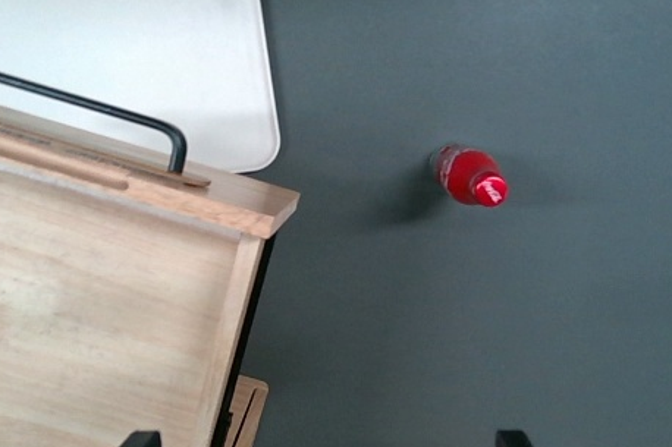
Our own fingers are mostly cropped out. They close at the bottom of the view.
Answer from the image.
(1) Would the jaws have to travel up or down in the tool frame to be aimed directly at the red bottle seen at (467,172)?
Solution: up
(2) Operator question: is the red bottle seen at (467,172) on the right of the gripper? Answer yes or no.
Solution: yes
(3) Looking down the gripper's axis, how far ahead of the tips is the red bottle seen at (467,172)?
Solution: 35.7 centimeters
